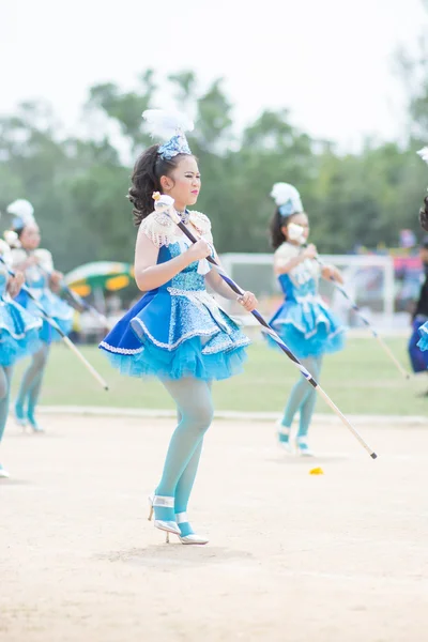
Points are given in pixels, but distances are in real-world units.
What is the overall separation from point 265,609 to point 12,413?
17.4 m

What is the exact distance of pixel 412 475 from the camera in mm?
16453

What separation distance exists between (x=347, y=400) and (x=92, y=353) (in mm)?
32894

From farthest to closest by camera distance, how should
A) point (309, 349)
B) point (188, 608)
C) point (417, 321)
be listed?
point (417, 321)
point (309, 349)
point (188, 608)

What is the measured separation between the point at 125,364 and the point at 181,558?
1170mm

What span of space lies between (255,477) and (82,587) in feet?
22.8

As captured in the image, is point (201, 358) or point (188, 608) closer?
point (188, 608)

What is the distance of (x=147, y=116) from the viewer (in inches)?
491

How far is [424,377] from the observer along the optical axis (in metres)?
40.1

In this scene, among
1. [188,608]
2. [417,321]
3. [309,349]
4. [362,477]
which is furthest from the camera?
[417,321]

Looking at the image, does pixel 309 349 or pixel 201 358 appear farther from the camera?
pixel 309 349

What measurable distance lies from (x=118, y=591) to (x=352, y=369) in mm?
35377

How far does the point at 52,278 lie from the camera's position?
77.1 ft

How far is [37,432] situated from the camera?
889 inches

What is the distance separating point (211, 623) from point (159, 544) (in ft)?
10.9

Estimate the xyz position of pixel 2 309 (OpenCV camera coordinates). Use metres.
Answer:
(-1.46, -0.08, 17.41)

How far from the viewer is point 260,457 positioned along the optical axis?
18781mm

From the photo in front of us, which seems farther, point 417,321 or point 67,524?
point 417,321

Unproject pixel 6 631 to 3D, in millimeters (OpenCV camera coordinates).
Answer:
(-669, 1005, 8148)

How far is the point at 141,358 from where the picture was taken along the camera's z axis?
11.5 metres

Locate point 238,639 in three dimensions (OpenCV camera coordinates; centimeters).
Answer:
(7, 99, 782)

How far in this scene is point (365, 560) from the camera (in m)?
10.5

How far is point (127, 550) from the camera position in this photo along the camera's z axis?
11133 millimetres
